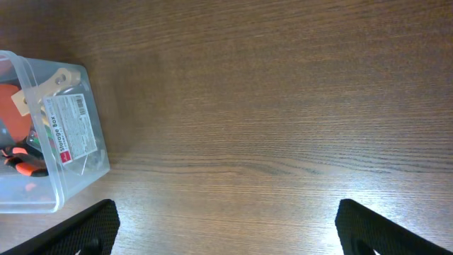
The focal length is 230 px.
Q1. So how far away from us is the white label in this picture? I need it in cm.
A1. In this image, the depth of the white label is roughly 27.9 cm.

Q2. So how far away from us is the container in this picture? I need it in cm.
A2. In this image, the depth of the container is roughly 25.4 cm.

Q3. How long is the white label physically? I need it in cm.
A3. From one end to the other, the white label is roughly 8.0 cm.

Q4. How far is it from the white label at column 66, row 110 over to the container at column 52, row 144? I need it in cm.
A4. The segment joining the white label at column 66, row 110 and the container at column 52, row 144 has a length of 4.7 cm.

